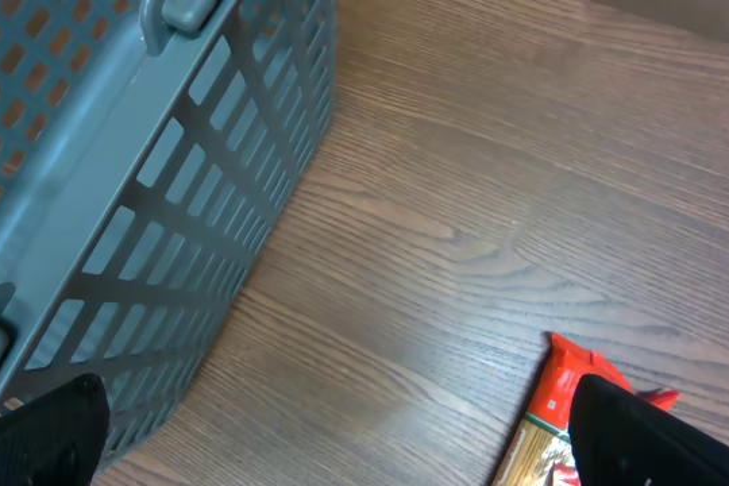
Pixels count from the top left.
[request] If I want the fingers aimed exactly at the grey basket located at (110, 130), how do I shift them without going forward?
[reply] left by 59 millimeters, up by 48 millimeters
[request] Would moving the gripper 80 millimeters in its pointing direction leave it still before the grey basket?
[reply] no
